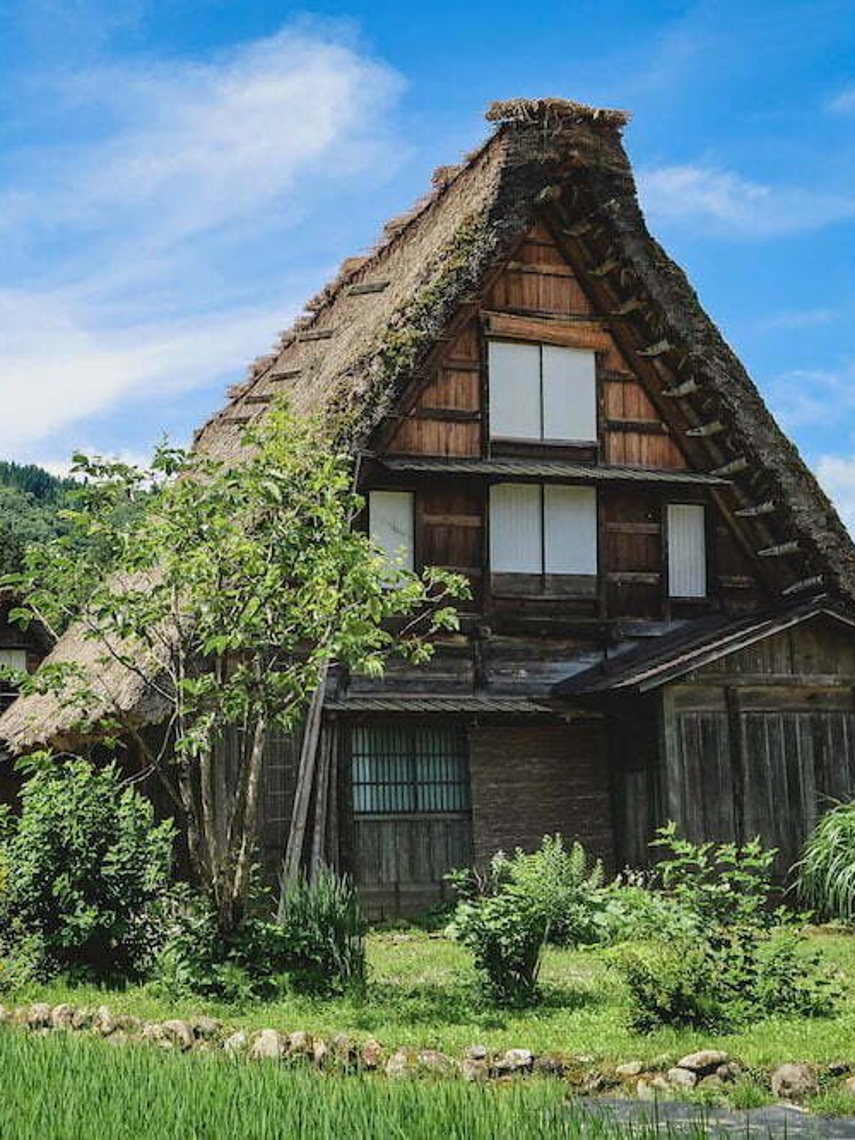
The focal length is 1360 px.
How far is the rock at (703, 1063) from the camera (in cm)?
673.0
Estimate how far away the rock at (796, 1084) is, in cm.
648.8
